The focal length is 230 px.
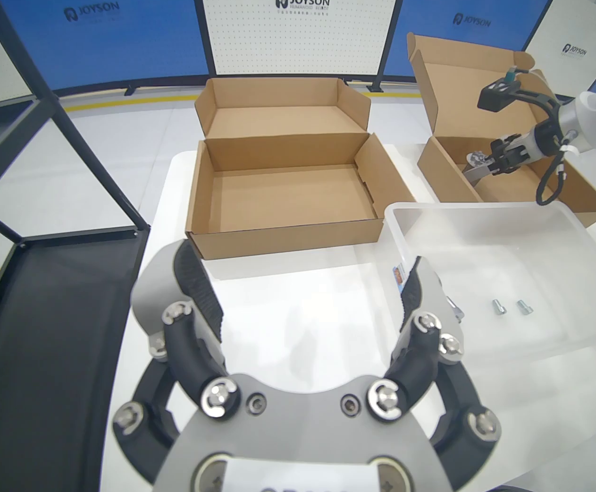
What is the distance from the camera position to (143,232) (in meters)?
0.483

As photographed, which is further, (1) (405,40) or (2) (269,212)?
(1) (405,40)

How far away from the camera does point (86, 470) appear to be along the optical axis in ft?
0.861

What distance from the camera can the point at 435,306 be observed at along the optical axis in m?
0.092

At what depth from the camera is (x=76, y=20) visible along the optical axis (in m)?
1.146

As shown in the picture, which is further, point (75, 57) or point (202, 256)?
point (75, 57)

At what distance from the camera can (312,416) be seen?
58 mm

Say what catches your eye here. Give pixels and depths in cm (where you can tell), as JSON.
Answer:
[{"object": "clear bin", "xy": [467, 207]}, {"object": "black rack", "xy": [55, 300], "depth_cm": 39.4}]

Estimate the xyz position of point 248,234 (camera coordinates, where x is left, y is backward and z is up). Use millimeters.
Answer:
(64, -292, 15)

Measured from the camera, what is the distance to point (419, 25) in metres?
1.546

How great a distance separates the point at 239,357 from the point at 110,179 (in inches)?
18.23

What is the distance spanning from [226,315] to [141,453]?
232 mm

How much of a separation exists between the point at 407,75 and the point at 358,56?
471mm

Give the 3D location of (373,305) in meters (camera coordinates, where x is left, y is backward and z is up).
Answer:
(-0.102, -0.308, -0.081)

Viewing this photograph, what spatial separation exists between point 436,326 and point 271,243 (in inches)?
10.05

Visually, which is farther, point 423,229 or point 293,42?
point 293,42

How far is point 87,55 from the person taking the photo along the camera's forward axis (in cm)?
130.2

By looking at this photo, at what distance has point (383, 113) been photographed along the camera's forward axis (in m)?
1.716
